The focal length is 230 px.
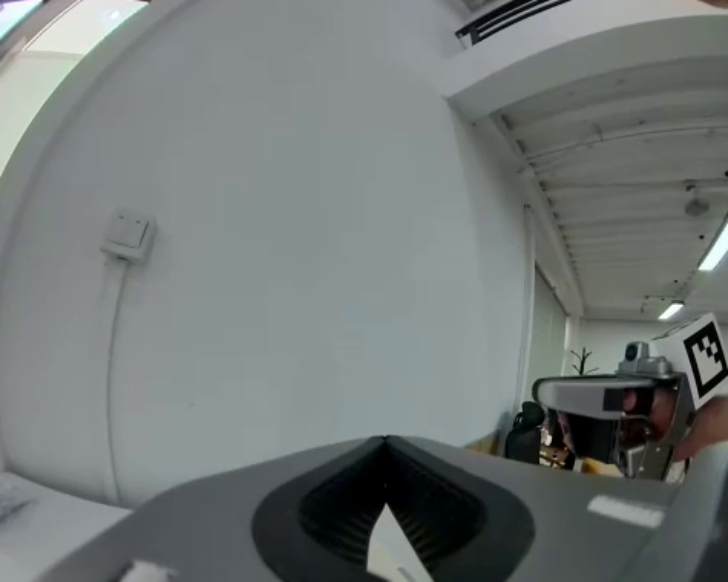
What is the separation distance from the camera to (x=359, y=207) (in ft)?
2.118

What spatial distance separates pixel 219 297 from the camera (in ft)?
1.399

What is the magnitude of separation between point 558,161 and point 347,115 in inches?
66.72

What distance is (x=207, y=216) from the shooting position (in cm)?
42.4

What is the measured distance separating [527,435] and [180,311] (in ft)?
5.618

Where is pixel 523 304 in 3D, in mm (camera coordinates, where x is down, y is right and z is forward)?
(63, 1126, 1421)

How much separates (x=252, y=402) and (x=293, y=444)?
0.146 m

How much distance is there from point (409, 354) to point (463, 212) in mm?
702

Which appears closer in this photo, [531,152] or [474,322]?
[474,322]

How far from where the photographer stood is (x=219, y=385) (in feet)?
1.312

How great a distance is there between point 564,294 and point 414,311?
386.9cm

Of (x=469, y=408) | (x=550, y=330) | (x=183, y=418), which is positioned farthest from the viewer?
(x=550, y=330)

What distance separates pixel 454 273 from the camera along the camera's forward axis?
0.894m

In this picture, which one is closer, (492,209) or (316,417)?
(316,417)

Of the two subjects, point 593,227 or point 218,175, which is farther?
point 593,227

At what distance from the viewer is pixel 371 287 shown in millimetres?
647

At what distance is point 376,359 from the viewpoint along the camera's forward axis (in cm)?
63.0

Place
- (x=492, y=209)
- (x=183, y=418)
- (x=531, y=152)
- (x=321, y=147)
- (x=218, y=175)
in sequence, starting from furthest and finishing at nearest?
(x=531, y=152)
(x=492, y=209)
(x=321, y=147)
(x=218, y=175)
(x=183, y=418)

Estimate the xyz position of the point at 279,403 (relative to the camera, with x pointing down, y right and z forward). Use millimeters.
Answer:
(242, -191, 461)

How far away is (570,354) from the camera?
11.230 ft

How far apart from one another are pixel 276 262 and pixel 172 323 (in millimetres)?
241

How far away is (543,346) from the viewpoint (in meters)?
2.373

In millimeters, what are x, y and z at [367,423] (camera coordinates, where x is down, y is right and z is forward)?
(370, 3, 581)
